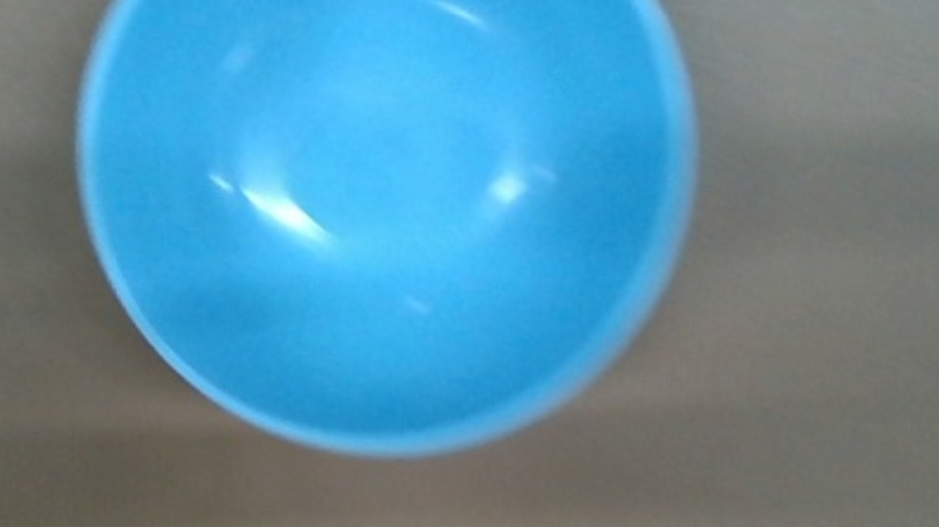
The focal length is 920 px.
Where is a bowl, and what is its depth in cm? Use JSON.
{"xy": [386, 143], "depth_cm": 25.3}
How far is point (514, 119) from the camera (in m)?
0.246
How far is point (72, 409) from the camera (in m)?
0.273
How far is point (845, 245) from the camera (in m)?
0.270
